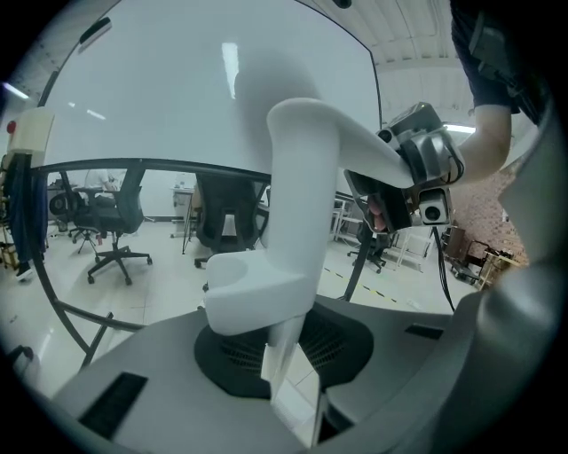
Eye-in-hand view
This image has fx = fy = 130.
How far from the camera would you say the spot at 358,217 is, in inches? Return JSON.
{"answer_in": 118.5}
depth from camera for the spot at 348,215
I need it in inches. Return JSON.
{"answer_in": 127.2}
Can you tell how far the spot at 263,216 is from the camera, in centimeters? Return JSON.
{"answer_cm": 112.8}
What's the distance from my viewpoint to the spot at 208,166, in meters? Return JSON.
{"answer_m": 0.224}
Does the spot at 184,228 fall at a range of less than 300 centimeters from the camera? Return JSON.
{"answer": true}
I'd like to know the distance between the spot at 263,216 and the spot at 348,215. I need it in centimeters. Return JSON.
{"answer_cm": 284.6}
